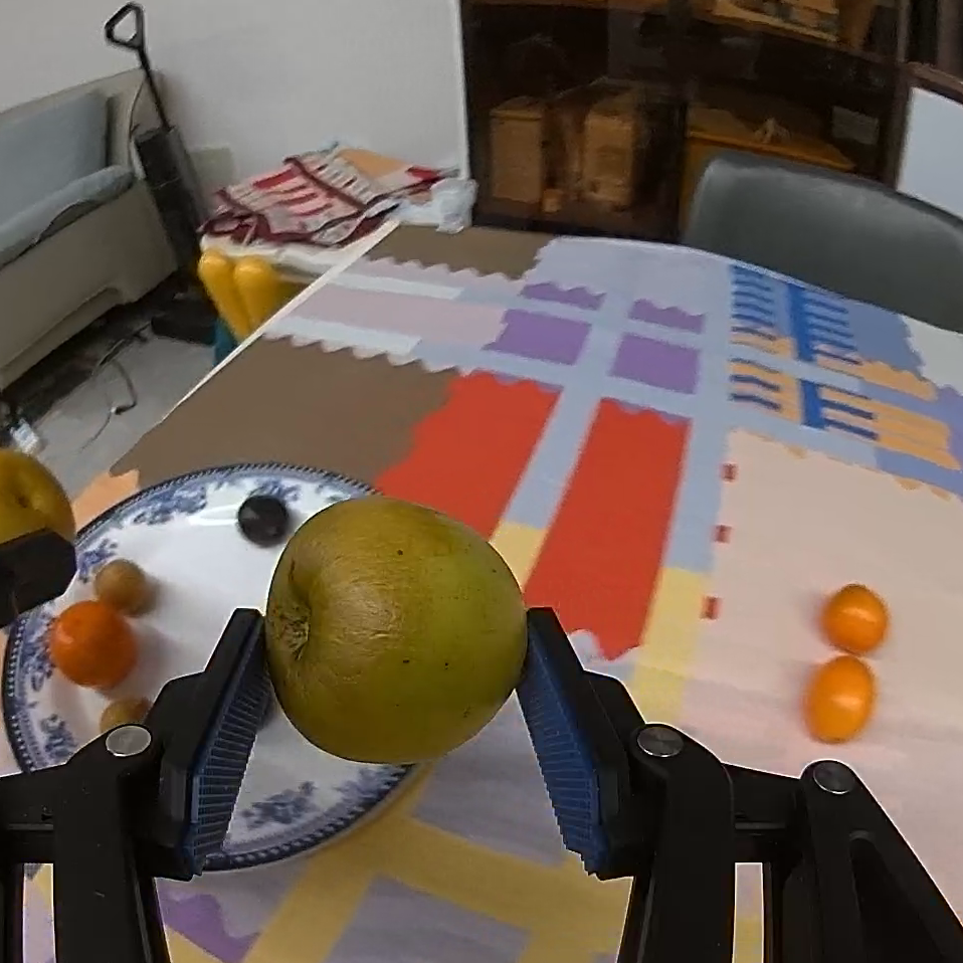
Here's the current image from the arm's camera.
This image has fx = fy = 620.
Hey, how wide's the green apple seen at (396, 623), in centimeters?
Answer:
4.3 cm
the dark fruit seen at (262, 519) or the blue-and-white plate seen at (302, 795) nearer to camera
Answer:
the blue-and-white plate
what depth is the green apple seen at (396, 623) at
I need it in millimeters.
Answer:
90 mm
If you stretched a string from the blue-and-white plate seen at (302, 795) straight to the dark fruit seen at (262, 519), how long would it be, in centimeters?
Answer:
13.6 cm
